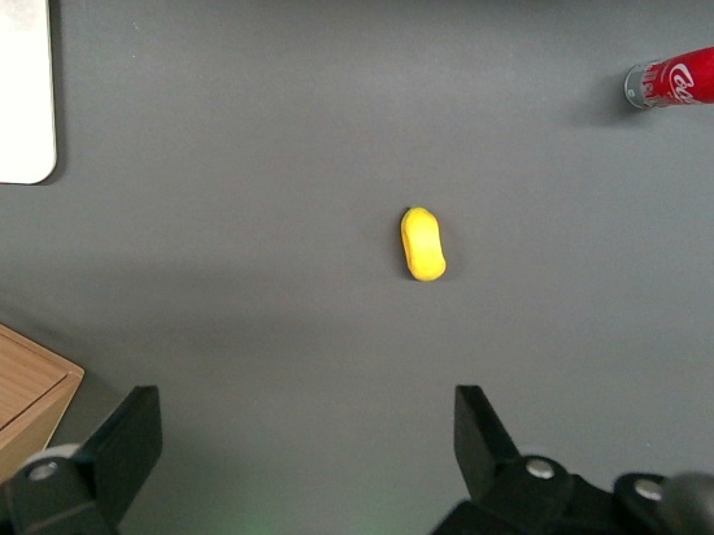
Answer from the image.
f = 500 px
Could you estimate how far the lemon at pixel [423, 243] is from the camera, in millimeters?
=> Seen from the camera, the lemon at pixel [423, 243] lies at a depth of 551 mm.
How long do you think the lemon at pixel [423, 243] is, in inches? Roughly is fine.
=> The longest visible dimension of the lemon at pixel [423, 243] is 3 in.
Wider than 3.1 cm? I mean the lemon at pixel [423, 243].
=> Yes.
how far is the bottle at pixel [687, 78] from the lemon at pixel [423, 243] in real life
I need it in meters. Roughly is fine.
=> Between the lemon at pixel [423, 243] and the bottle at pixel [687, 78], the distance is 0.30 m.
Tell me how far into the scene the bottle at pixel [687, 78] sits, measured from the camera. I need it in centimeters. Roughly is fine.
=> The camera sees the bottle at pixel [687, 78] at a depth of 47 cm.
